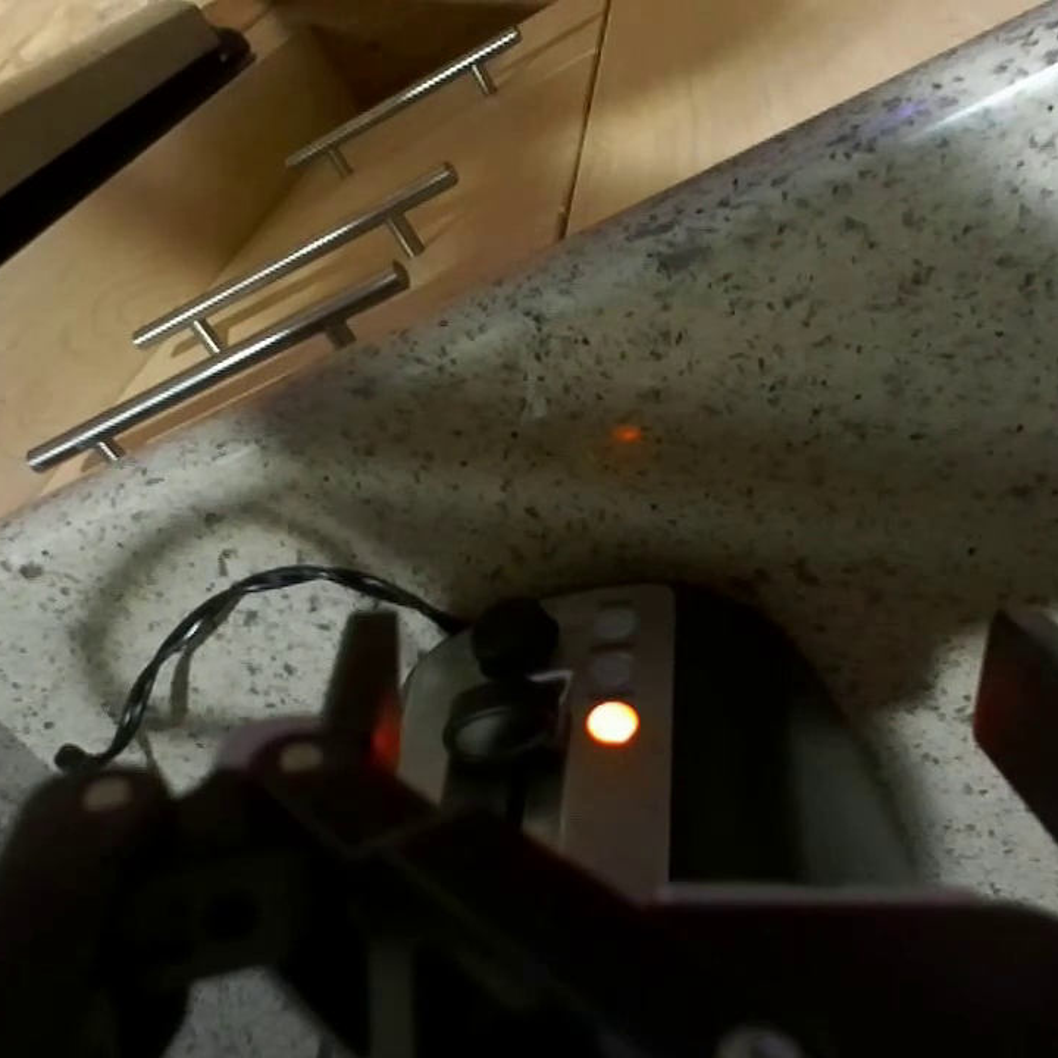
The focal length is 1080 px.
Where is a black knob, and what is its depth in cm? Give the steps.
Location: (517, 634)
Edge pixels: (474, 655), (555, 622)
Size in pixels = √((555 - 474)² + (655 - 622)²) = 87 px
Actual size ≈ 2.8 cm
Distance = focal length × actual size / size in pixels = 1080 × 2.8 / 87 = 34.8 cm
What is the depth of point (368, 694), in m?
0.130
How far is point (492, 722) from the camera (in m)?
0.322
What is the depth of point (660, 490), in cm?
35.7
